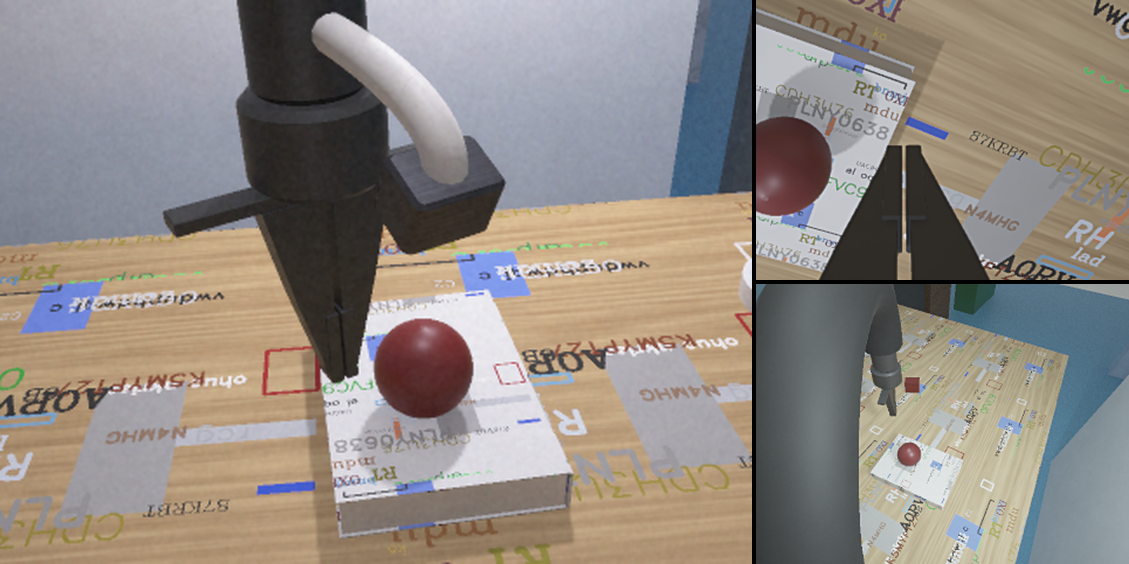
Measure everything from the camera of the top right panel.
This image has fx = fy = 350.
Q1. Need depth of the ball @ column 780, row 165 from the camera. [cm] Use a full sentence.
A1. From the viewpoint of this photo, the ball @ column 780, row 165 is 17.6 cm away.

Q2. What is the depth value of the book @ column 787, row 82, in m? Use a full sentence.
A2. The book @ column 787, row 82 sits 0.203 m from the camera.

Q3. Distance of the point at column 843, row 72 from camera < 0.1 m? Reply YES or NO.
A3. NO

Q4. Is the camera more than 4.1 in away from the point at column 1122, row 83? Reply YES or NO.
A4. YES

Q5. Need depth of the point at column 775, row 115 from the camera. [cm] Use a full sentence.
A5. In this image, the depth of the point at column 775, row 115 is roughly 21.5 cm.

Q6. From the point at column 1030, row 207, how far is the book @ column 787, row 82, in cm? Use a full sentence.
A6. The point at column 1030, row 207 and the book @ column 787, row 82 sit about 21.6 cm from each other.

